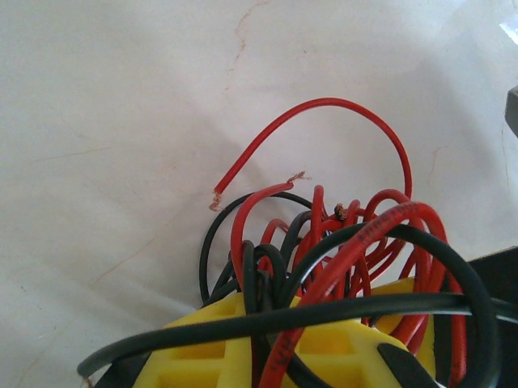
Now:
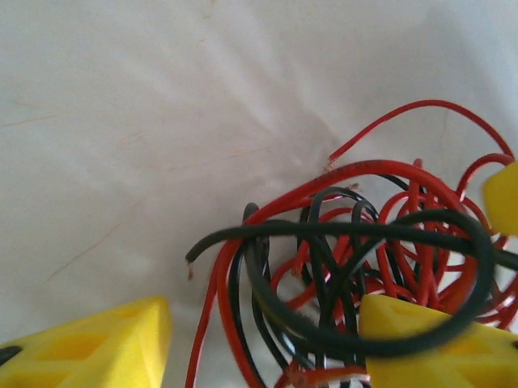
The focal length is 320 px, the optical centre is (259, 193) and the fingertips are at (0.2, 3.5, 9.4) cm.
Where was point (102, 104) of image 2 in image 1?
[145, 139]
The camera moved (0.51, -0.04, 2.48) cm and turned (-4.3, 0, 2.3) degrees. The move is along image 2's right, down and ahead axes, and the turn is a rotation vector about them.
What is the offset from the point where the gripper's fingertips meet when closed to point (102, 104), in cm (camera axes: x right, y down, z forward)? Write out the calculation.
Same point in image 1: (145, 139)
Lens distortion: small
With the camera's turn undone = (145, 139) rotated by (4.3, 0, -2.3) degrees = (141, 119)
Parallax in x = 141 - 102 = 39 px
Pixels from centre = 141 - 259 = -118 px
Depth = (focal length * move right - pixels from centre * move ahead) / parallax = (320 * 0.51 - (-118) * 2.48) / 39 = (163.2 - (-292.64)) / 39 = 455.84 / 39 = 11.7 cm
Right of the camera = (x - centre x) * depth / focal length = (102 - 259) * 11.7 / 320 = -5.7 cm
Down from the camera = (y - centre y) * depth / focal length = (104 - 193) * 11.7 / 320 = -3.3 cm
Offset = (right, down, depth) - fingertips = (-5.7, -3.3, 11.7) - (0.2, 3.5, 9.4) = (-5.9, -6.8, 2.3) cm
Would closing now pinch that exact spot? no
